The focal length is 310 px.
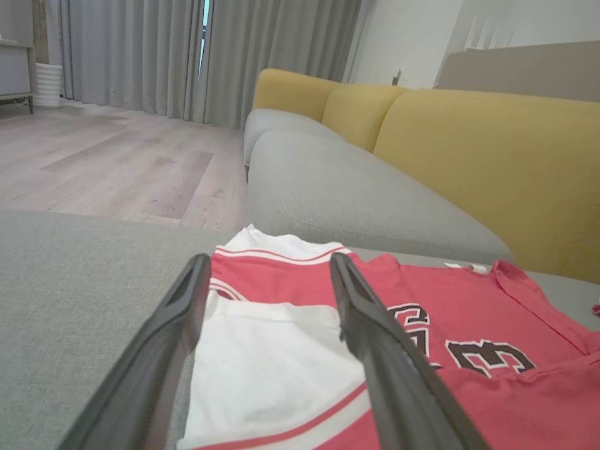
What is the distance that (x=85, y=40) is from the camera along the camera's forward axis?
2847 mm

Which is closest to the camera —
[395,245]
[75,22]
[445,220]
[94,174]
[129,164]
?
[395,245]

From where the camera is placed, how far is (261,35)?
317.2 cm

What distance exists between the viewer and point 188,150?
85.14 inches

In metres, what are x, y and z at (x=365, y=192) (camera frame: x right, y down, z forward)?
(0.151, -0.075, 0.735)

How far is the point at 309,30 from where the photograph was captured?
3.229 metres

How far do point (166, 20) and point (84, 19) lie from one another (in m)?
0.796

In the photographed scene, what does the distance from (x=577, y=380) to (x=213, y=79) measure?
3.635 m

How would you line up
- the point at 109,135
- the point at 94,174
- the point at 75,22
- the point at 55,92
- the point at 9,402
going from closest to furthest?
the point at 9,402 → the point at 94,174 → the point at 109,135 → the point at 55,92 → the point at 75,22

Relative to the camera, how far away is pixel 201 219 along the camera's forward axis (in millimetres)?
1224

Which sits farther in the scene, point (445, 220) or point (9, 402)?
point (445, 220)

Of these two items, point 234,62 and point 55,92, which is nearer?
point 55,92

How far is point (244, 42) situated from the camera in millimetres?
3167

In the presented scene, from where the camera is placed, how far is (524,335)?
0.996 feet

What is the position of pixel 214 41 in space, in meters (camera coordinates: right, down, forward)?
(-0.883, -1.890, 3.111)

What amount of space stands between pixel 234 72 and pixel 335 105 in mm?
1491

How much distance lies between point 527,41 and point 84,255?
1.974 meters

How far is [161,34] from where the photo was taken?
297.9cm

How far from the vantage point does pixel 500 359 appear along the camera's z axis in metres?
0.260

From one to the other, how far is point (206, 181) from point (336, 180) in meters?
1.066

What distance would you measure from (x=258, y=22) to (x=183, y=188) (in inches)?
98.04

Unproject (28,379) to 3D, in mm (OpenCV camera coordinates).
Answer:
(-155, 88, 151)

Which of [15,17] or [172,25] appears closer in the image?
[15,17]
